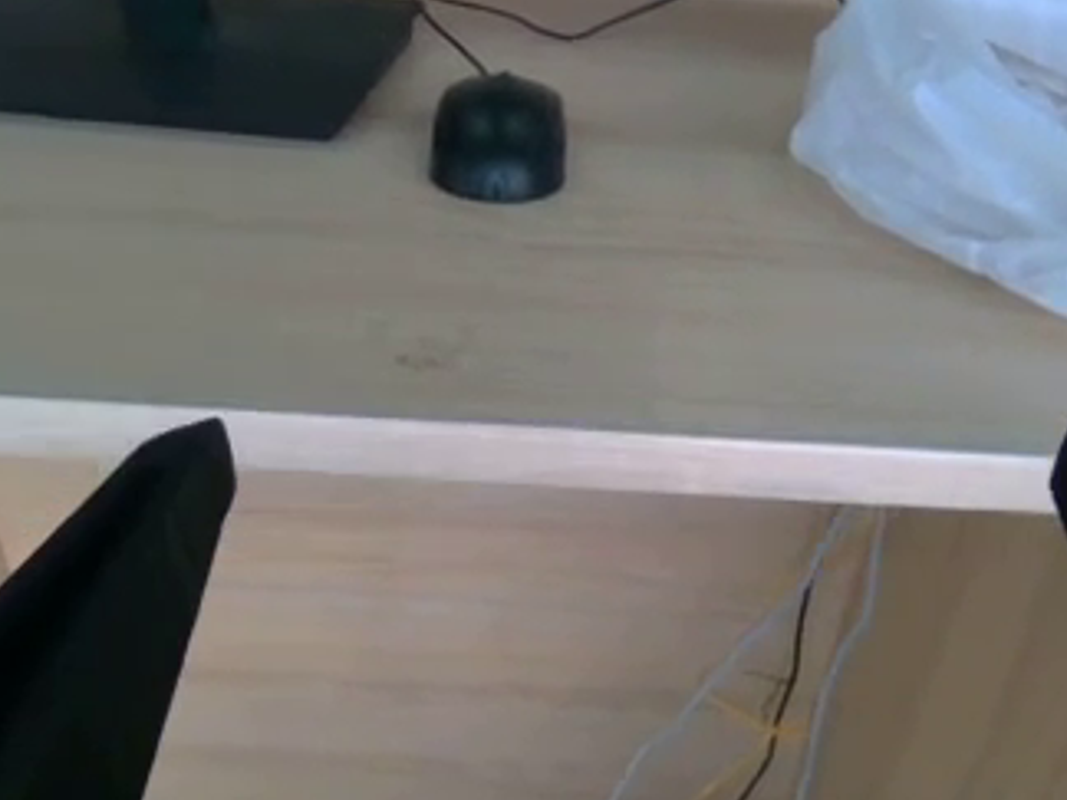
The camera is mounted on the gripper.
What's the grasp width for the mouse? 1.8 inches
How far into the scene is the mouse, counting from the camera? 14.8 inches
